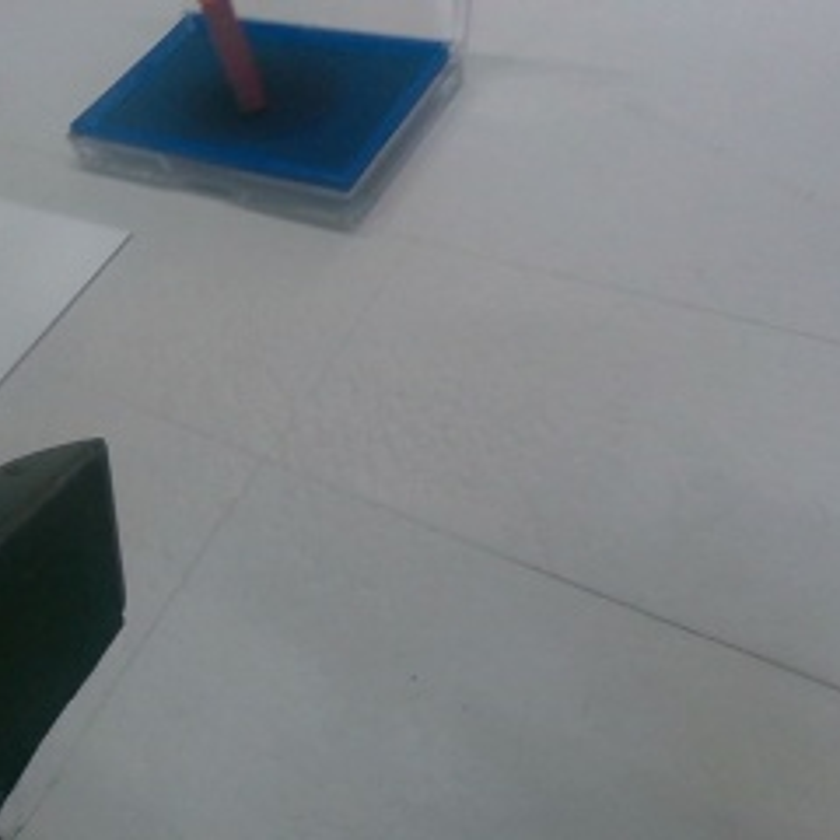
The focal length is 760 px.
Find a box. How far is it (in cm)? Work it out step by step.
Pixel: (274, 110)
Endpoints: (85, 113), (435, 113)
Size in pixels = 435 - 85 = 350 px
Physical size: about 14.3 cm
Distance from the camera = focal length * physical size / size in pixels = 760 * 14.3 / 350 = 31.1 cm
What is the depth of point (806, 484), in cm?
18.6
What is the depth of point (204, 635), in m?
0.19
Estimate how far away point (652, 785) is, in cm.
15.5
